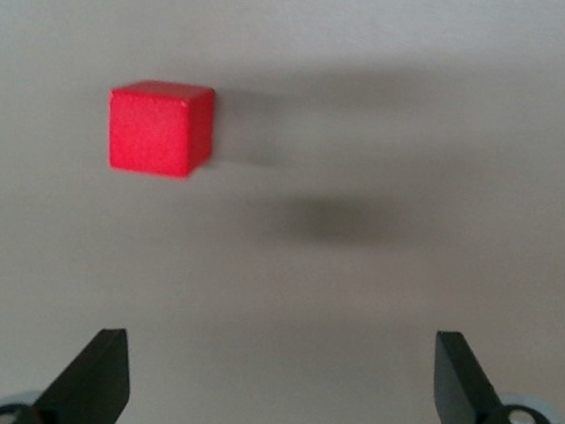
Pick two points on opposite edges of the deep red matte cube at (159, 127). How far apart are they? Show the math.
Actual size ≈ 6.3 cm
Endpoints: (109, 125), (211, 131)
Size in pixels = √((211 - 109)² + (131 - 125)²) = 102 px
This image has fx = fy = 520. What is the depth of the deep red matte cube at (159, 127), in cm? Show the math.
Distance from the camera = focal length · actual size / size in pixels = 520 · 6.3 / 102 = 32.1 cm
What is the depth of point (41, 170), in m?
0.379
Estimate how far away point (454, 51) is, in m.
0.325
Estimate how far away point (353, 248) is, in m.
0.366
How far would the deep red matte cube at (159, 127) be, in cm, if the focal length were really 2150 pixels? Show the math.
Distance from the camera = focal length · actual size / size in pixels = 2150 · 6.3 / 102 = 132.8 cm
